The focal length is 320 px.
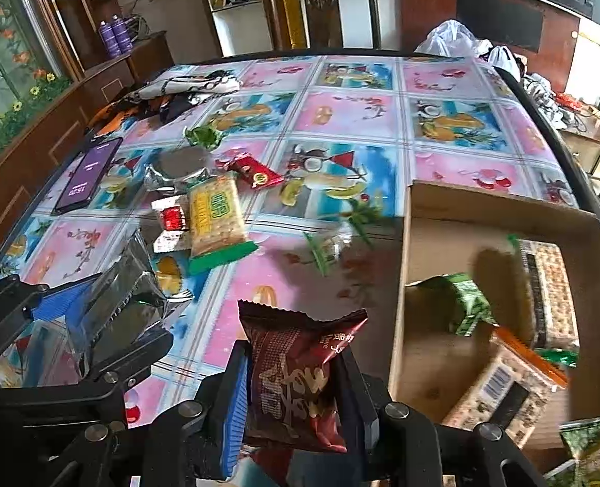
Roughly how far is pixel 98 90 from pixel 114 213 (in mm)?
1295

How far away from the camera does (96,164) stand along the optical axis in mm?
410

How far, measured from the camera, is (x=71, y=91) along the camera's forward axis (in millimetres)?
1011

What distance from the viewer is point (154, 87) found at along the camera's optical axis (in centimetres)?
47.5

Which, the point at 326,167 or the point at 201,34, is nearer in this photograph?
the point at 326,167

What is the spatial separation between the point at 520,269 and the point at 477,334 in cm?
6.6

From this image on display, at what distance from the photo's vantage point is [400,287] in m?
0.19

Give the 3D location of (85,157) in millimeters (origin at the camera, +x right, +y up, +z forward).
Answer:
(-365, 156, 439)

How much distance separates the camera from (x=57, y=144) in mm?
1009

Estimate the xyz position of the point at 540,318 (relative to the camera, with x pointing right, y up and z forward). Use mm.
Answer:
(171, -49, 172)

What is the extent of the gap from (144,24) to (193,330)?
187.9cm

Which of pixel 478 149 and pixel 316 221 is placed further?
pixel 478 149

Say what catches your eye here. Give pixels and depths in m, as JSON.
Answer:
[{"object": "maroon snack packet", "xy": [298, 385], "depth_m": 0.096}]

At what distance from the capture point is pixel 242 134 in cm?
39.8

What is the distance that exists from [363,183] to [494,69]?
46.8cm

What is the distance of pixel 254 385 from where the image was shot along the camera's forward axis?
0.10 m

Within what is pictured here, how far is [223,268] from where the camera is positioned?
0.27m

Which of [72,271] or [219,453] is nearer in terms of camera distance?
[219,453]
